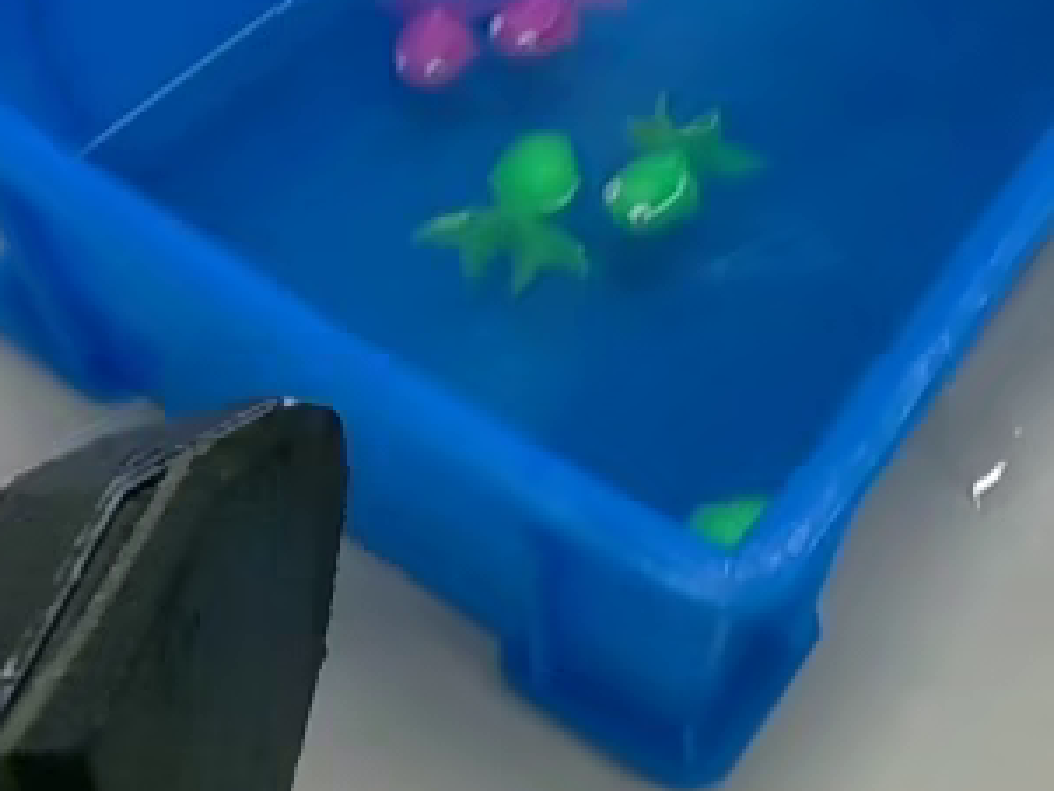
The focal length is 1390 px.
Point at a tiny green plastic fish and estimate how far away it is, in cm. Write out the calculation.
Pixel: (534, 180)
Edges: (471, 279), (581, 181)
Span in the image = √((581 - 471)² + (279 - 181)²) = 147 px
Real span ≈ 3.2 cm
Distance from the camera = focal length × real span / span in the image = 1390 × 3.2 / 147 = 30.3 cm
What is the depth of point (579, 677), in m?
0.235
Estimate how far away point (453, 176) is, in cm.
30.0
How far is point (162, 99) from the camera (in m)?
0.294
